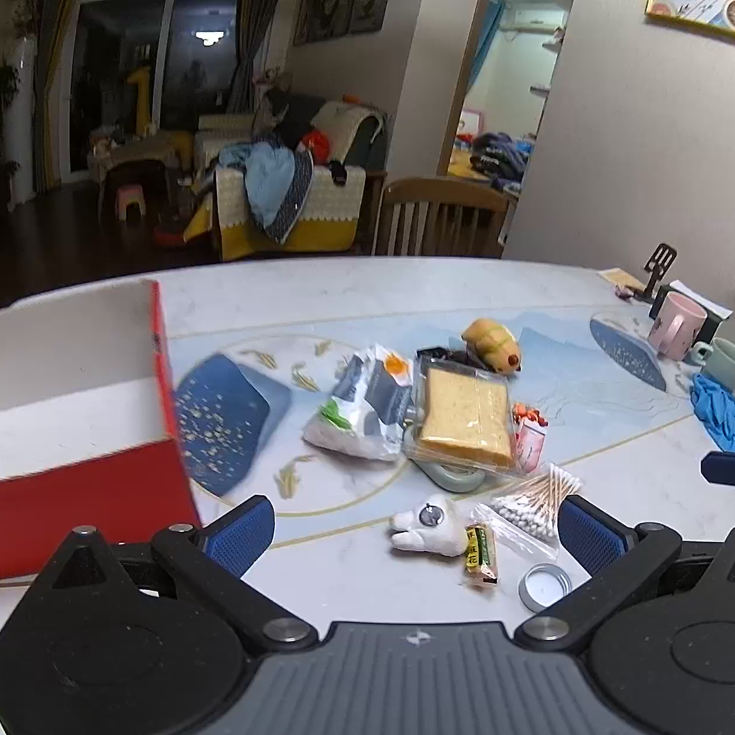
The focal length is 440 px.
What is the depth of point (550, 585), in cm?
30.9
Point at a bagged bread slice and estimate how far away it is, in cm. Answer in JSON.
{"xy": [466, 419], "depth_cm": 38.2}
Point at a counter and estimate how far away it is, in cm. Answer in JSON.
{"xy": [363, 283], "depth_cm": 63.7}
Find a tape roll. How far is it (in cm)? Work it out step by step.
Pixel: (451, 477)
Edge pixels: (424, 474), (483, 483)
Apparent size = sqrt((483 - 424)^2 + (483 - 474)^2) = 60 px
True size: about 5.1 cm
Depth = focal length * true size / apparent size = 440 * 5.1 / 60 = 37.4 cm
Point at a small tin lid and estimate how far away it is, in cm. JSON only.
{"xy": [546, 586], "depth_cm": 30.9}
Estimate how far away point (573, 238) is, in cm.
110.7
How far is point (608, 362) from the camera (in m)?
0.601
